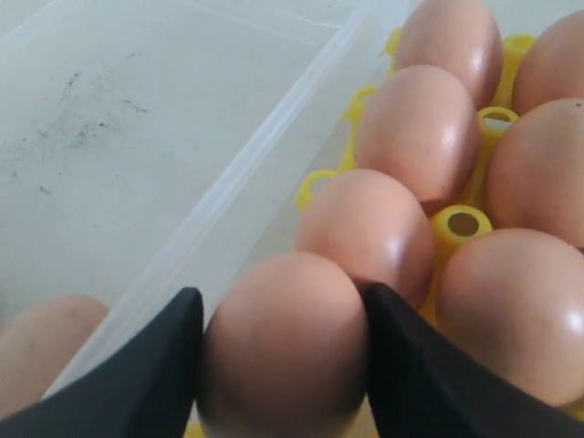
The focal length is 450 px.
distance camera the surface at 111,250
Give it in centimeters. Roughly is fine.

about 20 centimeters

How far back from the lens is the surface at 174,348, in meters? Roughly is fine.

about 0.09 meters

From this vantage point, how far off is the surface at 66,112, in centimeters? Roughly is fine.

about 25 centimeters

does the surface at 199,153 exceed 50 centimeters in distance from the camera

no

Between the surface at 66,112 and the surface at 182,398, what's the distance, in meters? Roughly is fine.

about 0.21 meters

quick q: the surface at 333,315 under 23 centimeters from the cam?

yes

